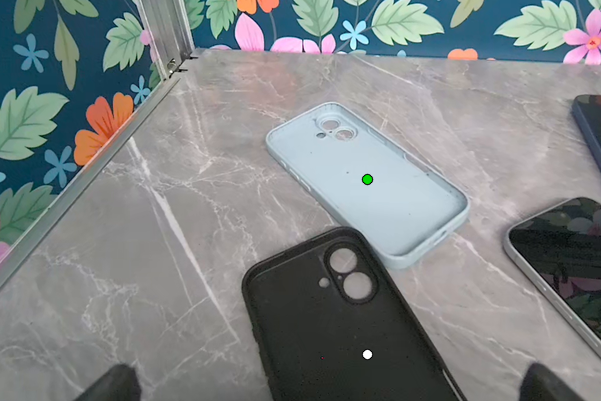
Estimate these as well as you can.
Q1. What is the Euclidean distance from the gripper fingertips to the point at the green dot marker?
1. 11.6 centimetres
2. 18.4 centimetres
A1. 2

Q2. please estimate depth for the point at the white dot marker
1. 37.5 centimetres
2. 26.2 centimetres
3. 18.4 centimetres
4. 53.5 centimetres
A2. 3

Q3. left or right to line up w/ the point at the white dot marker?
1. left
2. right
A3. 2

